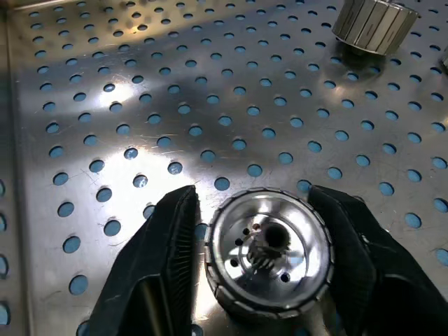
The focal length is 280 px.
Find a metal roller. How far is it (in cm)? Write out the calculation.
Location: (374, 26)
Opposite edges: (340, 12), (404, 36)
Apparent span = sqrt((404 - 340)^2 + (36 - 12)^2) = 68 px
True span: about 3.5 cm
Distance = focal length * true span / apparent span = 280 * 3.5 / 68 = 14.4 cm
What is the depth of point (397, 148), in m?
0.125
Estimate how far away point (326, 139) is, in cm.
12.7
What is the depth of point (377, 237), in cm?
7.1
